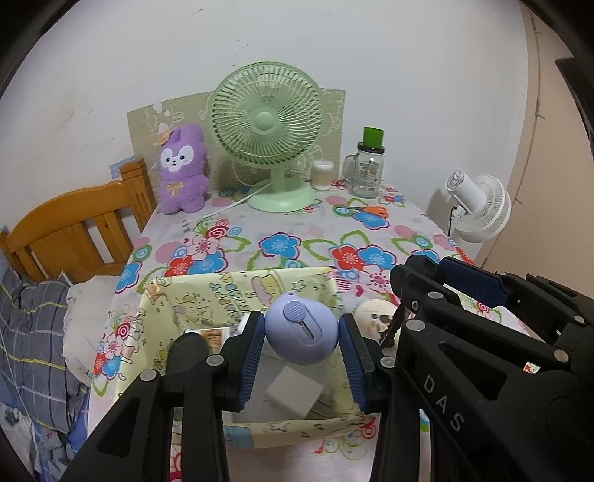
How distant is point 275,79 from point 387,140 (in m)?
0.464

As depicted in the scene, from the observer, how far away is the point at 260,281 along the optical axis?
0.227m

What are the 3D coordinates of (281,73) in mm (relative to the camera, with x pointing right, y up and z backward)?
(-30, 316, -292)

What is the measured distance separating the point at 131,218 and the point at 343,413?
28.90 inches

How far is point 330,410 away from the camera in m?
0.191

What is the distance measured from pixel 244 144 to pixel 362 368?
407 mm

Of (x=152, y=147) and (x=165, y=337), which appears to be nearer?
(x=165, y=337)

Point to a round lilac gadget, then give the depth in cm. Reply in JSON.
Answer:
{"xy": [300, 332], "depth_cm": 11.3}

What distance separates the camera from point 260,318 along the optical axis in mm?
110

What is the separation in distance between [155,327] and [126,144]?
0.560 metres

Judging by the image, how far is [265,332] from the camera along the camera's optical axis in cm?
11.7

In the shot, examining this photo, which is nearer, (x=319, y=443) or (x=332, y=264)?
(x=319, y=443)

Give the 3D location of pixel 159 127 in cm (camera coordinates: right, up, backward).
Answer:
(-36.6, 34.5, -44.2)

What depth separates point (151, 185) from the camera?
53.2cm

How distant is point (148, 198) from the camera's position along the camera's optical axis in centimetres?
51.7

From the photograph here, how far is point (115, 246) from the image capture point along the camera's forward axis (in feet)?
1.881

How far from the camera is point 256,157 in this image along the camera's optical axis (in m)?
0.401

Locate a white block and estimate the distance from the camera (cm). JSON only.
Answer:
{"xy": [294, 393], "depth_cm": 18.9}

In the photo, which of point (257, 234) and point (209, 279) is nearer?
point (209, 279)

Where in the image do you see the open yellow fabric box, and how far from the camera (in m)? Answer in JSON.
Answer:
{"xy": [237, 292], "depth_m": 0.231}
